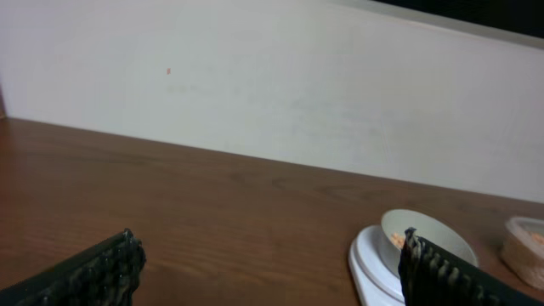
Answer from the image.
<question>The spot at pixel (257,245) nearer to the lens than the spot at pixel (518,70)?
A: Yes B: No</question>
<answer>A: Yes</answer>
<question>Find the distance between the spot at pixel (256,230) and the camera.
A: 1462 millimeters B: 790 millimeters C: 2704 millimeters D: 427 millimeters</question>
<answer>D: 427 millimeters</answer>
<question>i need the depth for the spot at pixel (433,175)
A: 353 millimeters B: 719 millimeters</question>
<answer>B: 719 millimeters</answer>
